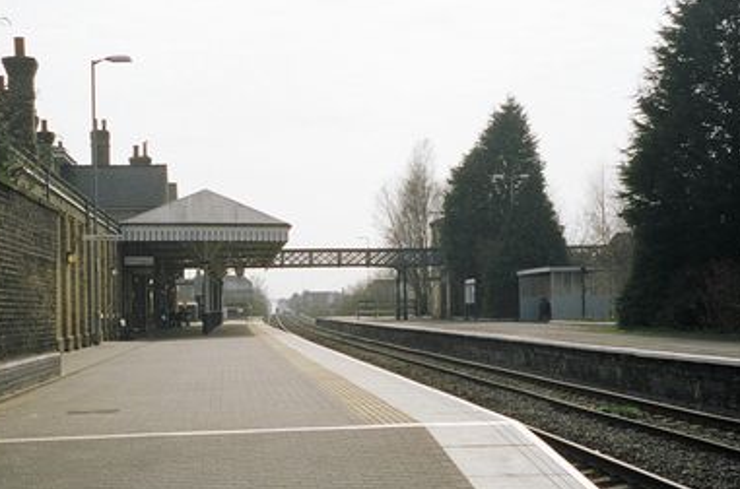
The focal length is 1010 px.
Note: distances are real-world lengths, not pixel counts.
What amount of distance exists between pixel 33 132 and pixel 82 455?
80.5ft

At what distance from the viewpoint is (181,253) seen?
52103 millimetres

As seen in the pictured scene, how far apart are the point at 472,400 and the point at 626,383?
3.69 m

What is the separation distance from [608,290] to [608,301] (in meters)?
2.56

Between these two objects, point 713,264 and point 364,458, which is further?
point 713,264

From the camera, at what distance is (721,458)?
446 inches

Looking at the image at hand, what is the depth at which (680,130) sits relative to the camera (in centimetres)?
4042

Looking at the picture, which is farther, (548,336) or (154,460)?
(548,336)

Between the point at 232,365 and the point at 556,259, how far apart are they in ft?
166

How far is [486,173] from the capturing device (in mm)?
75993

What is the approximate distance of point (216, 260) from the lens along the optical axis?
52.7 meters

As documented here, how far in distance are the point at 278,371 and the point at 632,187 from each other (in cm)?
2562

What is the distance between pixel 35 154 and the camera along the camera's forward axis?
2849cm

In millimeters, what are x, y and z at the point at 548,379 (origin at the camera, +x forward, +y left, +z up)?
(22712, -3991, -3027)

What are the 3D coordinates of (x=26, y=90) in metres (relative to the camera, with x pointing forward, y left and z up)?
(33.51, 11.43, 5.13)

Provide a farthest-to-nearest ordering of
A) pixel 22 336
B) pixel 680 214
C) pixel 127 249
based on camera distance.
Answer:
pixel 127 249 → pixel 680 214 → pixel 22 336

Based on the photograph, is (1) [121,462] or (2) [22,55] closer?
(1) [121,462]

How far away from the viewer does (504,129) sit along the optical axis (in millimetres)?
76488

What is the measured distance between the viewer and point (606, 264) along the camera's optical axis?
218ft

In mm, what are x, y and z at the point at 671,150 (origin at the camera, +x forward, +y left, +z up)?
(40460, -11758, 3654)

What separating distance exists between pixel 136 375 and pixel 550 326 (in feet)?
106

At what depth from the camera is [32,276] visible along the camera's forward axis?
18.0 meters

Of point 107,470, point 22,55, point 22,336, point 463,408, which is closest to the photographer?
point 107,470
